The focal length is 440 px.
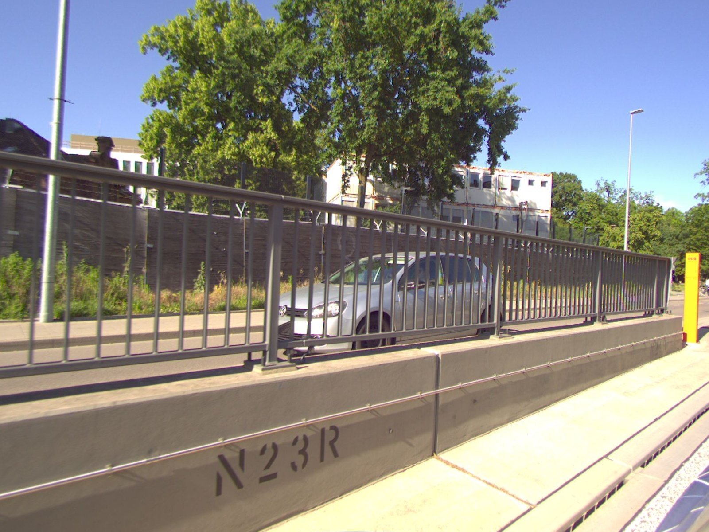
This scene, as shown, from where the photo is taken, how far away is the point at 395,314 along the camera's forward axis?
5.65 metres

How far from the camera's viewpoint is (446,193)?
86.5 ft

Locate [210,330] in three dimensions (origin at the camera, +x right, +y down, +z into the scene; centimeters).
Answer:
(-251, 108, 772)

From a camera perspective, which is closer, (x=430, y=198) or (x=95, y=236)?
(x=95, y=236)

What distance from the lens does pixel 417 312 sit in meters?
5.86

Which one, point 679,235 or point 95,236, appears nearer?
point 95,236

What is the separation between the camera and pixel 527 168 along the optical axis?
34036 millimetres

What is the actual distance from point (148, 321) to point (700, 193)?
9224 cm

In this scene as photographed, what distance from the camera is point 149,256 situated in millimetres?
10124

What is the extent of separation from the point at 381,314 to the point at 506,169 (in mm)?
31350

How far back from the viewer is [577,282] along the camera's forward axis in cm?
532

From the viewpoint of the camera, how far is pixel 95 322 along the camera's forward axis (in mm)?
7623

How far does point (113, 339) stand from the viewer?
22.1 ft

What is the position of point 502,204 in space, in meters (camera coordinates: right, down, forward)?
(11.40, -4.58, 33.73)

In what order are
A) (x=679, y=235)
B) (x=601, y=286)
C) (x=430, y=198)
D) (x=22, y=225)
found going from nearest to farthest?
(x=601, y=286)
(x=22, y=225)
(x=430, y=198)
(x=679, y=235)

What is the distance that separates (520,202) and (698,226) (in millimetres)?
42744

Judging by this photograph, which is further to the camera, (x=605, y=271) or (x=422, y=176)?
(x=422, y=176)

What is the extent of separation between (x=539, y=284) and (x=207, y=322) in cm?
586

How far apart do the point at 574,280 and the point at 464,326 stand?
67.8 inches

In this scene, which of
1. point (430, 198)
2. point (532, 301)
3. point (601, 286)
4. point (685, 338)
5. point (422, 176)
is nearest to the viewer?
point (532, 301)

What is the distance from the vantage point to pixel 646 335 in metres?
6.44

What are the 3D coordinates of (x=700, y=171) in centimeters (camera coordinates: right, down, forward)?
(5677, -1486, 7174)

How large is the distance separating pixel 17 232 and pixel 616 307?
10616mm
